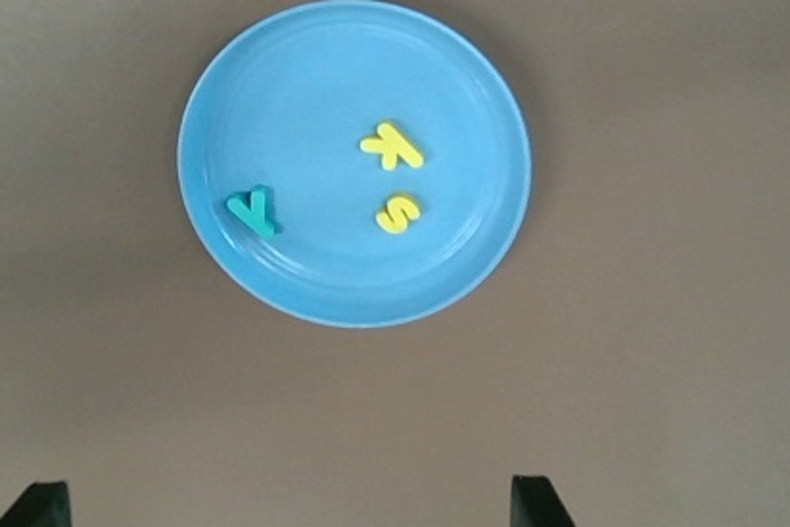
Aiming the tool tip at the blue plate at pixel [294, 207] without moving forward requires 19 millimeters to the left and 39 millimeters up.
